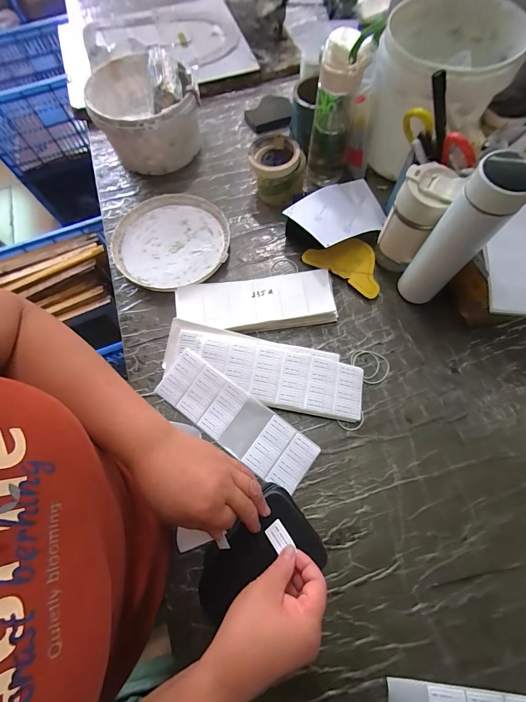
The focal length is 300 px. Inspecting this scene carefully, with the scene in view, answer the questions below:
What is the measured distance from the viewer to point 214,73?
70.8 centimetres

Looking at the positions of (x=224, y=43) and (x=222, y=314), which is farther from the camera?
(x=224, y=43)

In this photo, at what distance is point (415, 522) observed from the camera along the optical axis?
400 mm

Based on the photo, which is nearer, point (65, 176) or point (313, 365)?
point (313, 365)

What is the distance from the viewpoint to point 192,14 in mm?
781

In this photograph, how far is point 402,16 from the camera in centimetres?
47.9

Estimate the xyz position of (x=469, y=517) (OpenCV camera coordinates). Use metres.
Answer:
(0.275, 0.221, 0.398)

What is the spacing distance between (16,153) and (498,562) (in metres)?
1.852

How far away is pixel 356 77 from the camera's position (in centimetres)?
44.4

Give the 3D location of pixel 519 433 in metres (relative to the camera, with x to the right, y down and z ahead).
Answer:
(0.371, 0.119, 0.433)

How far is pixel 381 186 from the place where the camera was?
1.953 ft

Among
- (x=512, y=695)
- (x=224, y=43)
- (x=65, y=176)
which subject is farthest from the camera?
(x=65, y=176)

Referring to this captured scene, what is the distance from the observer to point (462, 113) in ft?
1.530

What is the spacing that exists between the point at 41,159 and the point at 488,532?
1.814m

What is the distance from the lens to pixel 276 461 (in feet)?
1.409

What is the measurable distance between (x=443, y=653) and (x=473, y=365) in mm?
371

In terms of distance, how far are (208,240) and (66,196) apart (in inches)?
52.21

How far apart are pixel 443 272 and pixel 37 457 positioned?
511 millimetres

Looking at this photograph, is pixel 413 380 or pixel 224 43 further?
pixel 224 43

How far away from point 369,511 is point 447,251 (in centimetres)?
36.6

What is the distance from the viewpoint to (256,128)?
668 mm

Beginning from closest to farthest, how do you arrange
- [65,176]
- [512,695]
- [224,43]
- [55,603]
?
[55,603], [512,695], [224,43], [65,176]

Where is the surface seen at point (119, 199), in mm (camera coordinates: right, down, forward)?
(-295, -310, 614)
